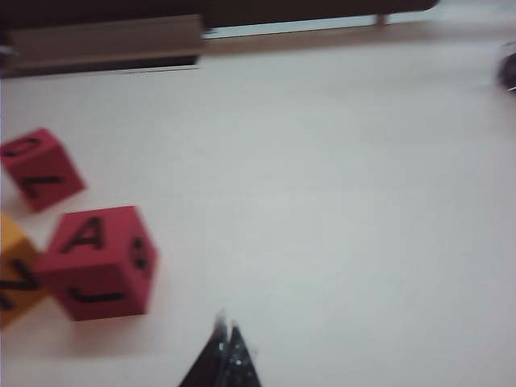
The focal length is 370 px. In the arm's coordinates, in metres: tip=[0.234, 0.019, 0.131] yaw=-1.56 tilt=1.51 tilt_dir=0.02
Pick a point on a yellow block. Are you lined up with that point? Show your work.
Yellow block: pixel (22, 290)
Spot straight below the gripper: below the picture
Offset right in the picture: about -0.167 m
Offset up in the picture: about 0.104 m
Picture right, in the arm's axes = (cos(yaw), sin(yaw)) = (cos(-1.56), sin(-1.56)) = (0.011, -1.000)
Picture up, in the arm's axes = (-sin(yaw), cos(yaw)) = (1.000, 0.011)
Move = offset right * picture right + offset up * picture up = -0.167 * (0.011, -1.000) + 0.104 * (1.000, 0.011) = (0.102, 0.168) m
New position = tip + move = (0.234, 0.019) + (0.102, 0.168) = (0.336, 0.187) m
Distance to move = sqrt(0.102^2 + 0.168^2) = 0.197 m
Lined up (within 0.02 m)? 0.197 >= 0.02, so no
